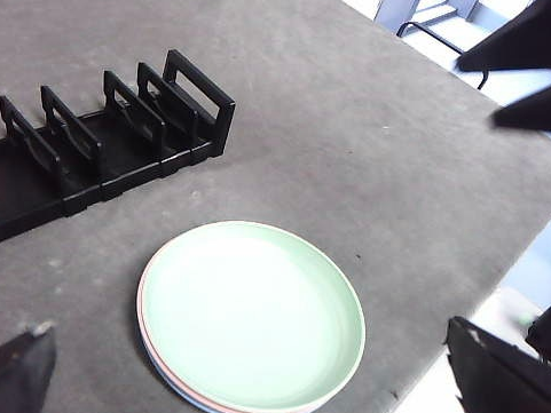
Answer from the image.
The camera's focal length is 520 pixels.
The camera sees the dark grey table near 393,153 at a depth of 76.0 cm.
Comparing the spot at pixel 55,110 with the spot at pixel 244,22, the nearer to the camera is the spot at pixel 55,110.
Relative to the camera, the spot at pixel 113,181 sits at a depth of 54.0 cm.
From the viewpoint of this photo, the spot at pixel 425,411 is 49.3 cm away.
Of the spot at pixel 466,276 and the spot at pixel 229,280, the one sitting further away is the spot at pixel 466,276.
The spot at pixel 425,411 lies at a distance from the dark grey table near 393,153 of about 38.0 cm.
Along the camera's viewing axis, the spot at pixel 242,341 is 47.4 cm out.
